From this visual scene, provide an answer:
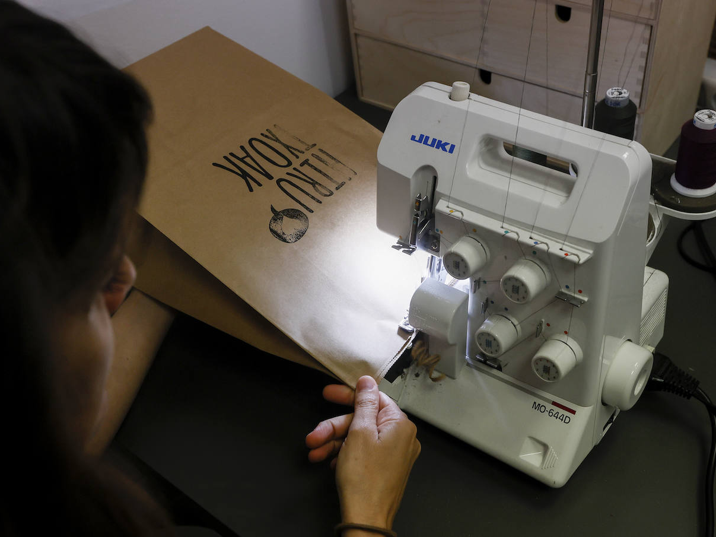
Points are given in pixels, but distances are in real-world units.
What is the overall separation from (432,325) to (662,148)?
0.83 m

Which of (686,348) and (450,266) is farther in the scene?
(686,348)

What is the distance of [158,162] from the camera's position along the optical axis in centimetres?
92

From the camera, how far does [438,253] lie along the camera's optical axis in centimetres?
74

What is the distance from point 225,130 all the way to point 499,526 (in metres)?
0.66

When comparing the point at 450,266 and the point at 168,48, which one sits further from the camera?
the point at 168,48

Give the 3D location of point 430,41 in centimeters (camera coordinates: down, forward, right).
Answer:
(-48, 138, 15)

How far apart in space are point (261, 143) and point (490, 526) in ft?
2.00

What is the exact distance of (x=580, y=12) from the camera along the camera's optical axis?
1127mm

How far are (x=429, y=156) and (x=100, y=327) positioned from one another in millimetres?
383

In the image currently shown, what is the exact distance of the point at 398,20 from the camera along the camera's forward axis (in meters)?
1.39

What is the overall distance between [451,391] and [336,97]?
3.42ft

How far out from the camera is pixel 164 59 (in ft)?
3.38

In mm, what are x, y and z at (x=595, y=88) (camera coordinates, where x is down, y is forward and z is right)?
(-201, 729, 266)

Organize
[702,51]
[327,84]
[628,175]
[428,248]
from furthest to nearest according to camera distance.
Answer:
[327,84]
[702,51]
[428,248]
[628,175]

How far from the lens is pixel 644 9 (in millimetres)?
1053

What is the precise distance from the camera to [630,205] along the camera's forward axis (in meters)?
0.61

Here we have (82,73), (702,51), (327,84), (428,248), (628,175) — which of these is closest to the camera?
(82,73)

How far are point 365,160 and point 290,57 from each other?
64 centimetres

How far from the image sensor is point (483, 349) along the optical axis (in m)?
0.75

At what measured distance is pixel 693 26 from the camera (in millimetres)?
1184

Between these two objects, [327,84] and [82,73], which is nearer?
[82,73]

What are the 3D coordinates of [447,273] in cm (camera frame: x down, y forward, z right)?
(1, 78, 11)
